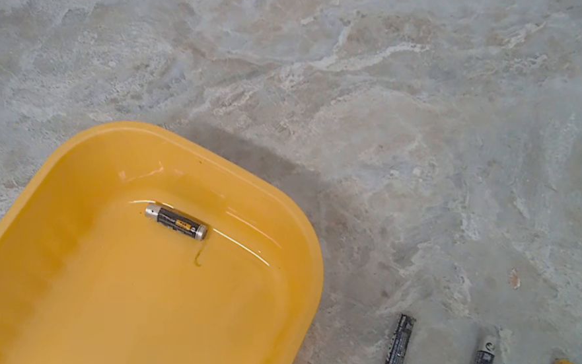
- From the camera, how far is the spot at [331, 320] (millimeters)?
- It's 285mm away.
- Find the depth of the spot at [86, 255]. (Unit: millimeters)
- Somewhere near 287mm.
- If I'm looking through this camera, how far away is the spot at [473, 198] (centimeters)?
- About 33.1cm from the camera.
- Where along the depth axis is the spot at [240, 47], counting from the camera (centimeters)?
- About 37.3cm from the camera.
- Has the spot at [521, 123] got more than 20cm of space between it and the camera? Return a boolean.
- True
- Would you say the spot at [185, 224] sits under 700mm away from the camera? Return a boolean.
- True
